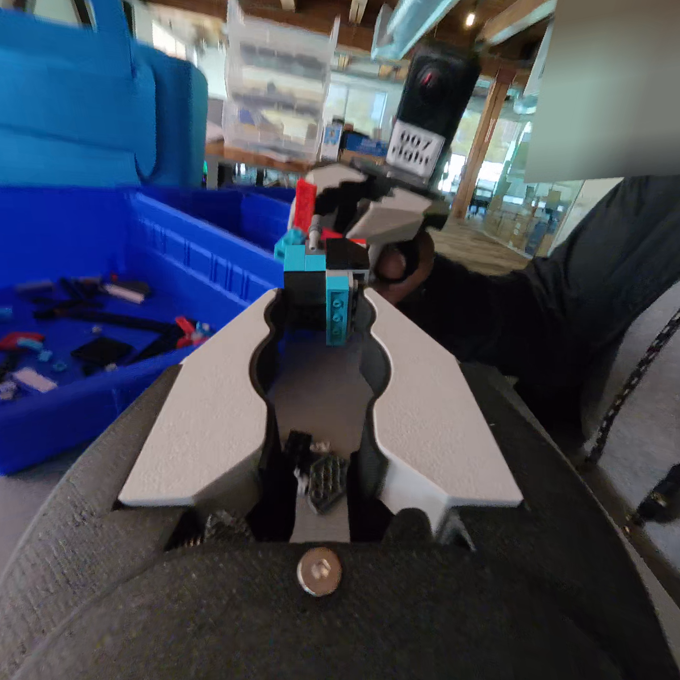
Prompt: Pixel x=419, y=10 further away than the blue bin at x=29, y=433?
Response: Yes

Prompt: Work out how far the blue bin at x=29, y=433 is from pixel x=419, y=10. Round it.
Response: Straight line: 520 cm.

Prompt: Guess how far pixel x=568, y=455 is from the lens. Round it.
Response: Estimated at 37 cm.

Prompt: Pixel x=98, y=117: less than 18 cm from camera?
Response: No

